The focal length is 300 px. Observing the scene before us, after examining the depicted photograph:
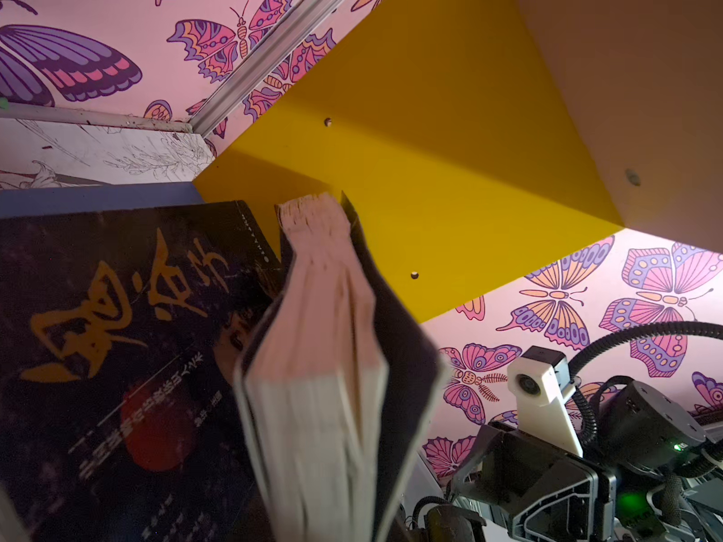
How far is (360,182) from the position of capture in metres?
0.235

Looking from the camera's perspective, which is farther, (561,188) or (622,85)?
(561,188)

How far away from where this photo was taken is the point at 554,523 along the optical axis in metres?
0.278

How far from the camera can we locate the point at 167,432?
0.377 feet

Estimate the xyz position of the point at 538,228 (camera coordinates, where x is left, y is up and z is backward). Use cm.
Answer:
(-11.8, 2.8, -22.7)

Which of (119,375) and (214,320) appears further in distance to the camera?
(214,320)

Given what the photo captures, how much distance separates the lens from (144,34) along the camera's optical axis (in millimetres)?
342

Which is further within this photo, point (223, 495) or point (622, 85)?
point (622, 85)

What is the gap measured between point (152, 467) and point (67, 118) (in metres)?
0.457

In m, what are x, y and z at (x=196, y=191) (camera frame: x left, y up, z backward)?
(0.146, 0.066, -0.250)

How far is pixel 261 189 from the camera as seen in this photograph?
248mm

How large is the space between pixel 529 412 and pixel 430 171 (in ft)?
0.801

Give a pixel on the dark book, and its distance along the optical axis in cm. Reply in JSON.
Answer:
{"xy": [65, 329], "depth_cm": 8.7}

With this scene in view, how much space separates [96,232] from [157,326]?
4.4 cm

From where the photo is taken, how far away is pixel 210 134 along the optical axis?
617 millimetres

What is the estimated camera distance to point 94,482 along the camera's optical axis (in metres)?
0.084

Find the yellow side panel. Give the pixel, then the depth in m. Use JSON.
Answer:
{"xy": [441, 164], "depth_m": 0.224}

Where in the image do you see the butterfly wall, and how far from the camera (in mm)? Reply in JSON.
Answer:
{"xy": [605, 290], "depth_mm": 656}

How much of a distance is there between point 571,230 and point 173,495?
262 mm

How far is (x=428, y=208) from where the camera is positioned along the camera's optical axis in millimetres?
233
